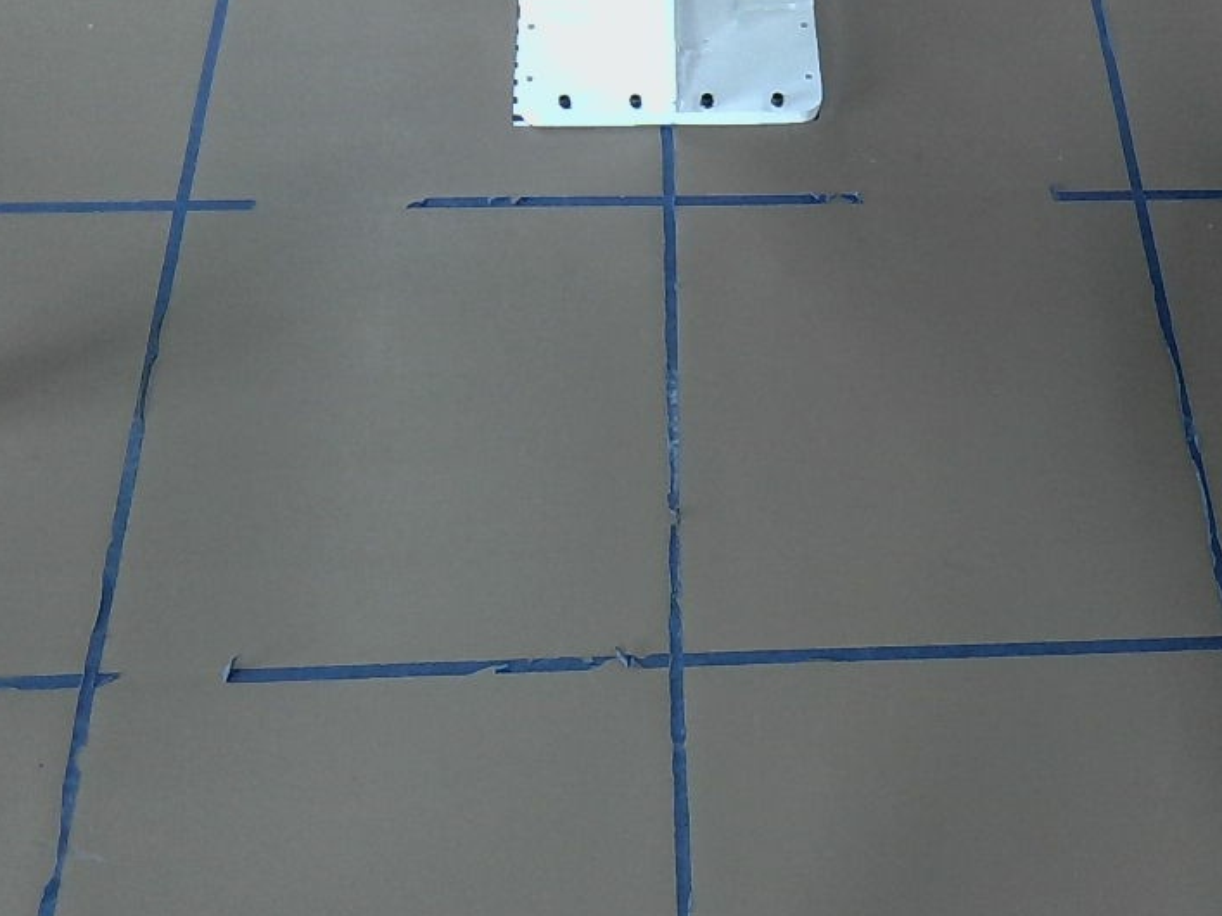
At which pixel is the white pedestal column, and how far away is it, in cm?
(642, 7), 100.1 cm
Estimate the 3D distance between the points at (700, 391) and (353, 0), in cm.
50.9
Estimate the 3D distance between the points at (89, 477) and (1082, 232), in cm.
80.4
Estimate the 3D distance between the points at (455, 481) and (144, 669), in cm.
24.5
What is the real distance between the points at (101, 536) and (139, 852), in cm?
23.1
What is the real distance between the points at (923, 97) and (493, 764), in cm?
67.9
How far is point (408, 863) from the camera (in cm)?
77.3
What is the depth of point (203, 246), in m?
0.958
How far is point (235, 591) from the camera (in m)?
0.842
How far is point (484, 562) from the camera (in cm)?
85.7
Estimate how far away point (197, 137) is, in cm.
100.3
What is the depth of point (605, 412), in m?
0.916
